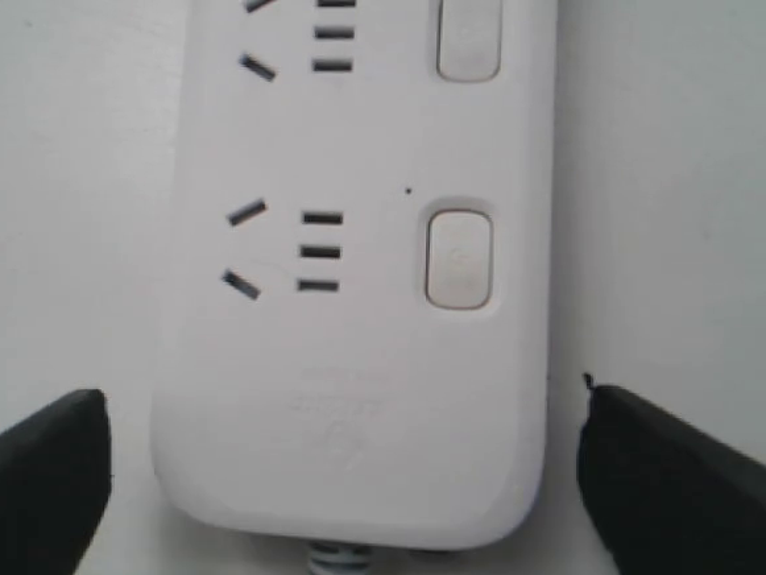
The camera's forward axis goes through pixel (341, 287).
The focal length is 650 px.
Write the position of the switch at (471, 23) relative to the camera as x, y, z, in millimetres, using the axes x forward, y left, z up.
(120, -24, 49)

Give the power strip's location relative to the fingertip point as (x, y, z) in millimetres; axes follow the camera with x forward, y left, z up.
(-8, 0, 14)

